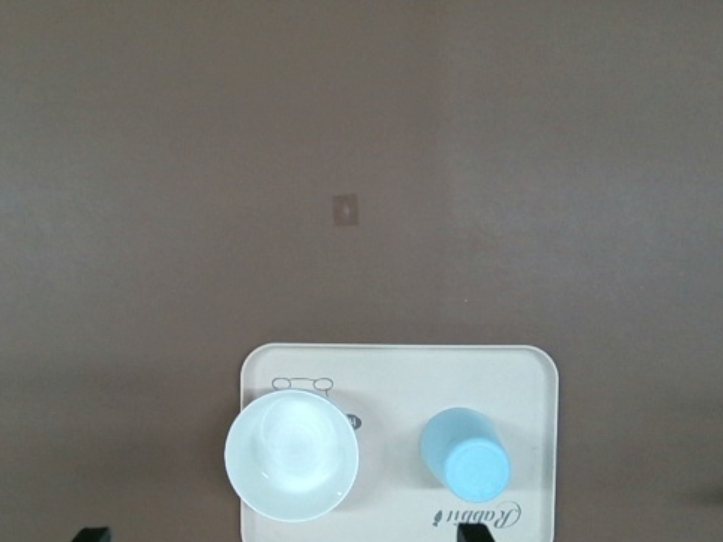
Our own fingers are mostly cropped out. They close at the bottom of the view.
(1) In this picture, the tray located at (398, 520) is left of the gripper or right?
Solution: Right
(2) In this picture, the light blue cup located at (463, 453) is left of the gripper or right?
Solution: Right
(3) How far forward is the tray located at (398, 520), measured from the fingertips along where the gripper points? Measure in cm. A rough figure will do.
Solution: 39 cm
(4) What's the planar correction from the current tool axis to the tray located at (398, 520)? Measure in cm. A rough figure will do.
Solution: 8 cm to the right and 17 cm down
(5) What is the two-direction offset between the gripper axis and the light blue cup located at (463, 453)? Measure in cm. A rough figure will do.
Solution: 13 cm to the right and 8 cm down
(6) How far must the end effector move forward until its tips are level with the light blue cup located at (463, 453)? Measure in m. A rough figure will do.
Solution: 0.31 m
